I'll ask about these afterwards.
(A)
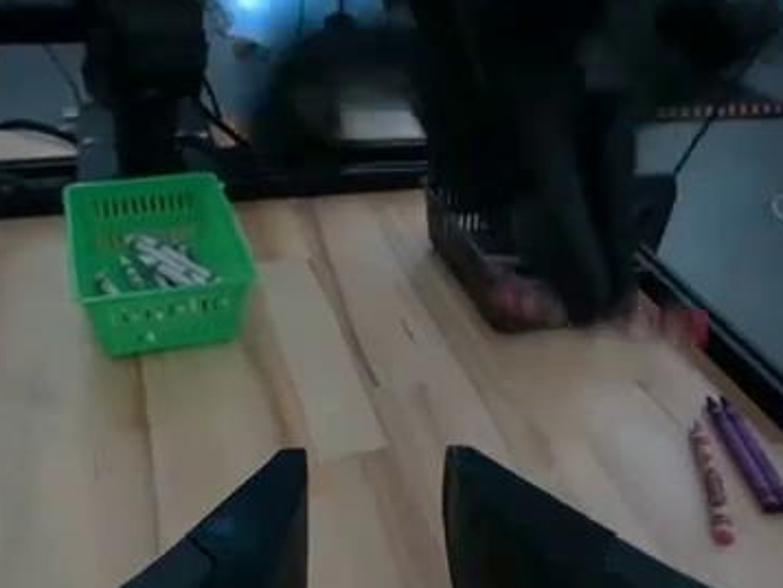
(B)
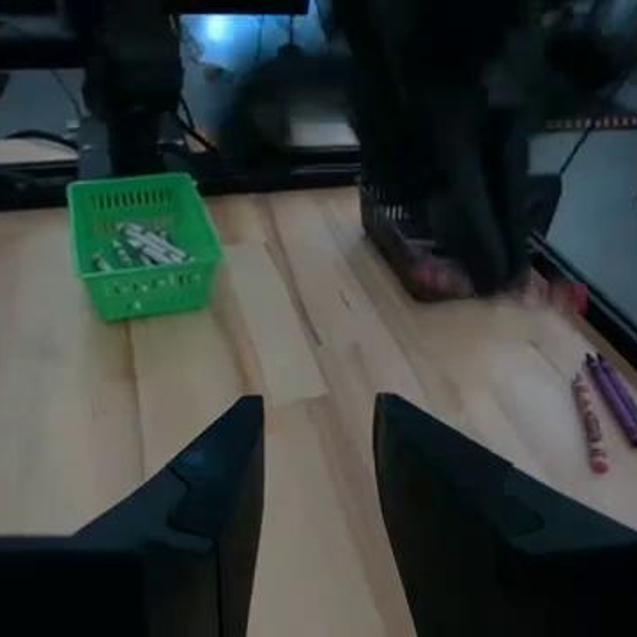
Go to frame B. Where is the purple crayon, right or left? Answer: right
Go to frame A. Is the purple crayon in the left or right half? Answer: right
